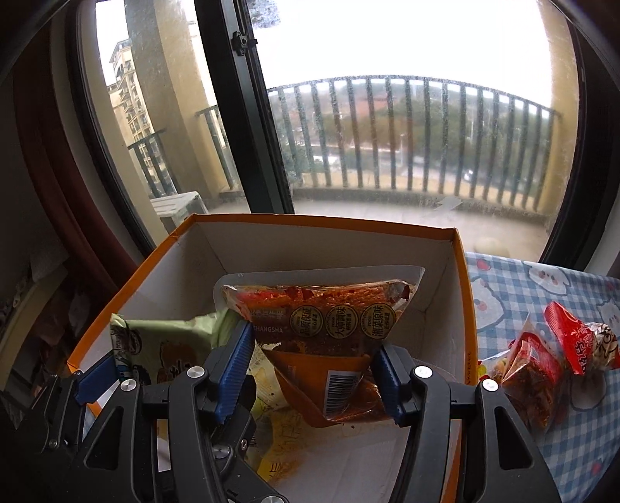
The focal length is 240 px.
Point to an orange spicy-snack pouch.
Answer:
<321, 329>
